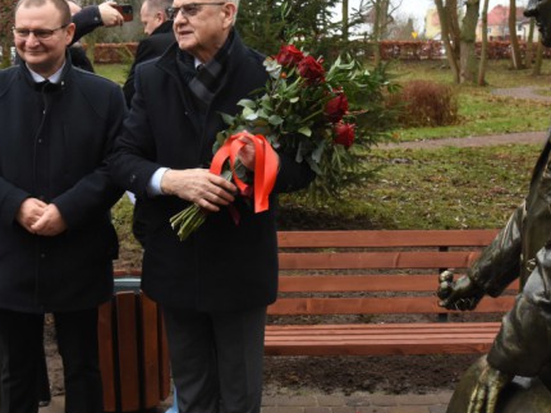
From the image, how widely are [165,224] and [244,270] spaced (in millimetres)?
407

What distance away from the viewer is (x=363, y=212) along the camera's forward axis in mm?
9250

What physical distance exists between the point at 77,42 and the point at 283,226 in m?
3.65

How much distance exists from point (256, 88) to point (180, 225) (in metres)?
0.66

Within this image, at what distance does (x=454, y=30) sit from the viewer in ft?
113

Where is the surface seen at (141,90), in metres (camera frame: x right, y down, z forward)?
(-0.59, -0.51, 3.79)

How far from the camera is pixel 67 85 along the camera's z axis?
12.9ft

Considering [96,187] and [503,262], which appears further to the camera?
[96,187]

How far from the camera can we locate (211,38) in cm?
368

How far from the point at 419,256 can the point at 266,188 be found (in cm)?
234

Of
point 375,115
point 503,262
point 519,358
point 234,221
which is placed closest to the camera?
point 519,358

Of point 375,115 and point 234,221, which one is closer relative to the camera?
point 234,221

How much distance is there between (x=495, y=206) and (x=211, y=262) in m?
7.16

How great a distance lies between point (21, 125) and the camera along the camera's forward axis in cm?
385

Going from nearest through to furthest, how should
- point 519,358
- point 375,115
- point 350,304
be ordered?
point 519,358 < point 350,304 < point 375,115

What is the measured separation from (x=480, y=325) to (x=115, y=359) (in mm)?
2201

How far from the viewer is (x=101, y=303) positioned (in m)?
3.99

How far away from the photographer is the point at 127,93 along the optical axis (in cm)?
497

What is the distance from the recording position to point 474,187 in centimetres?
1155

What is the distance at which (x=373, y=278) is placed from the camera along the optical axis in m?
5.40

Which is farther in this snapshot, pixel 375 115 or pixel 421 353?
pixel 375 115

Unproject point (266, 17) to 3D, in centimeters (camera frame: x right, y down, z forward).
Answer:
(-8, -168, 771)

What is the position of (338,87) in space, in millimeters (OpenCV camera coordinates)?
(251, -479, 3500)
